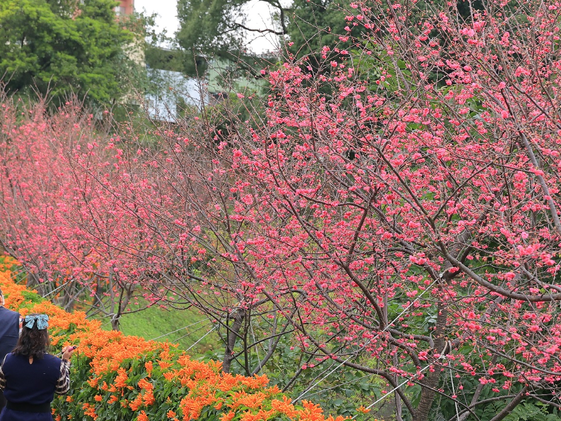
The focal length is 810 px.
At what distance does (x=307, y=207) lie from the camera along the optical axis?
6333 mm

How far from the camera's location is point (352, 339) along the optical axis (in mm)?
6135

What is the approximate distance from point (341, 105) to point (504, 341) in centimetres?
542

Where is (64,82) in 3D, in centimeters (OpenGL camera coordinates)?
(-863, 510, -3299)

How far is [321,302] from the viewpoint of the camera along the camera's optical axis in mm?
6051

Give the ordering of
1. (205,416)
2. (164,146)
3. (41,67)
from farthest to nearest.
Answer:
(41,67), (164,146), (205,416)

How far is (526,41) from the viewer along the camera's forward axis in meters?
6.01

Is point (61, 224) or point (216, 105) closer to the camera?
point (216, 105)

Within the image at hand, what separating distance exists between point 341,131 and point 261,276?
180 centimetres

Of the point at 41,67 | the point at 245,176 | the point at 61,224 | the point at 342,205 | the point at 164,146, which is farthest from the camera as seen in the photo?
the point at 41,67

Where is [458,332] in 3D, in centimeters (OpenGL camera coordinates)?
(135, -93, -610)

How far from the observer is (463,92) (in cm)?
531

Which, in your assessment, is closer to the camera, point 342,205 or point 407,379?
point 342,205

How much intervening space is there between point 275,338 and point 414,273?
6.24 feet

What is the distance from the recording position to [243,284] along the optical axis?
624 cm

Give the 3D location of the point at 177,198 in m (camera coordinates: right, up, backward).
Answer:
(-1.15, 0.13, -9.17)

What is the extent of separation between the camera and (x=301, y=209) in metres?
6.50

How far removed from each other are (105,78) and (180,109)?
22676mm

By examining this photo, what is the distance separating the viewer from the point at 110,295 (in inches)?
421

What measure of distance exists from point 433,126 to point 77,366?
4.34 metres

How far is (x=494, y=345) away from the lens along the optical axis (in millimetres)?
5610

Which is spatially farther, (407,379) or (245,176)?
(245,176)

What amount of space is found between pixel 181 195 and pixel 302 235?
7.27 ft
